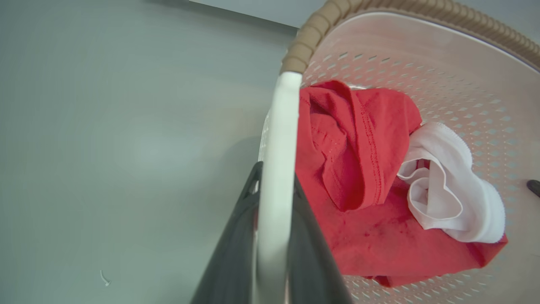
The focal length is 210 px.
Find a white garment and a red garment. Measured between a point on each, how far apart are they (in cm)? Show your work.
White garment: at (456, 205), depth ~ 18.1 cm
Red garment: at (357, 123), depth ~ 17.1 cm
Offset in the image plane ~ 12.0 cm
Depth offset = 18.1 - 17.1 = 1.0 cm
Distance = sqrt(offset in the image plane**2 + depth offset**2) = sqrt(12.0**2 + 1.0**2) = 12.0 cm
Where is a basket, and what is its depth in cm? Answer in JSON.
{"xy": [422, 47], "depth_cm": 14.2}
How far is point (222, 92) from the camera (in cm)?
23.5
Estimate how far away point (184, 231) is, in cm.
22.4
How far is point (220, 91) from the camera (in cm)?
23.5
